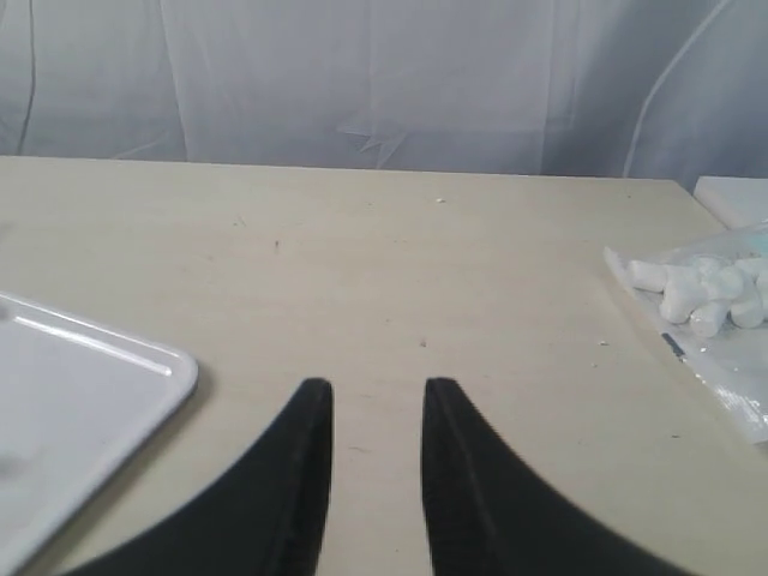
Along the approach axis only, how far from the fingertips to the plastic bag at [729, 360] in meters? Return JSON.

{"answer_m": 0.253}

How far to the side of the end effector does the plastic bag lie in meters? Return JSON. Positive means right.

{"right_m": 0.239}

